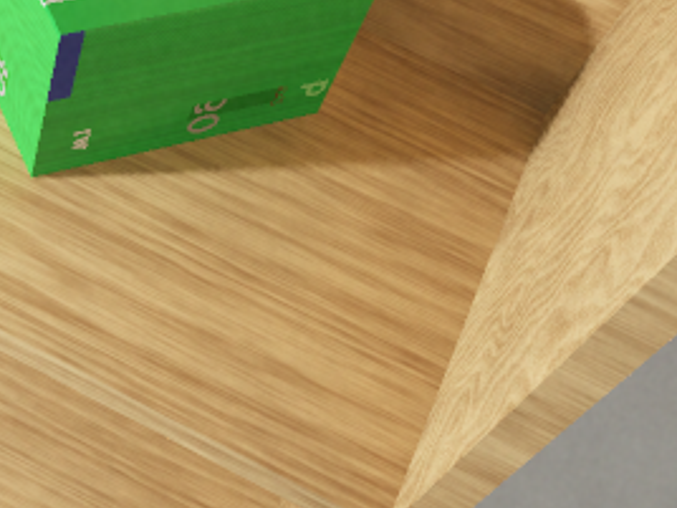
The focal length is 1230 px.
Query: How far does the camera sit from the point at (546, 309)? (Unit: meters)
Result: approx. 0.359m
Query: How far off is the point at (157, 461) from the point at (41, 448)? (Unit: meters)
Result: approx. 0.069m
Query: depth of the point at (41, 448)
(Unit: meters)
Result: approx. 0.687m
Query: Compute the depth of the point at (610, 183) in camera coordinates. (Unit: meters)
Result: approx. 0.368m
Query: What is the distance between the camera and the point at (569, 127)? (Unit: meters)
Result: approx. 0.469m
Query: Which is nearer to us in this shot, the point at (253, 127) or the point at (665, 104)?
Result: the point at (665, 104)
